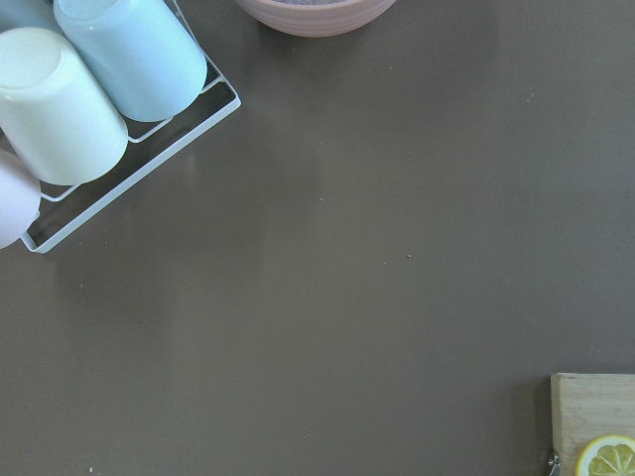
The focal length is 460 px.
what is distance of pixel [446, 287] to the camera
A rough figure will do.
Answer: roughly 15 inches
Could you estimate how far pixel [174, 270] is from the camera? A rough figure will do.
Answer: roughly 16 inches
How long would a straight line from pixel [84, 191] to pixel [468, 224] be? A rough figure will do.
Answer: roughly 13 inches
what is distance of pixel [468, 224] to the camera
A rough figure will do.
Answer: roughly 16 inches
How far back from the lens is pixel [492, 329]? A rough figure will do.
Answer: roughly 15 inches
